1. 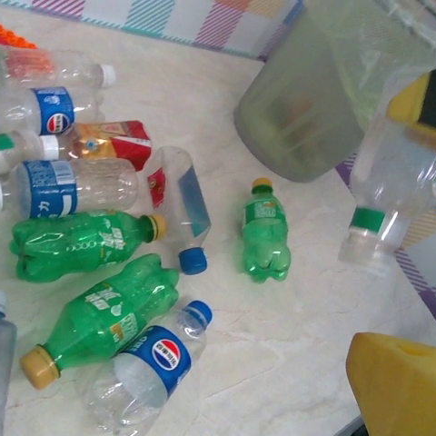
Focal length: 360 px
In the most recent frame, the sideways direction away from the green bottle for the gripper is right.
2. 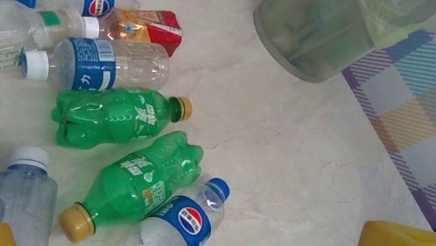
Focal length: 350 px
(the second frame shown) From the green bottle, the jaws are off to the right as seen in the photo.
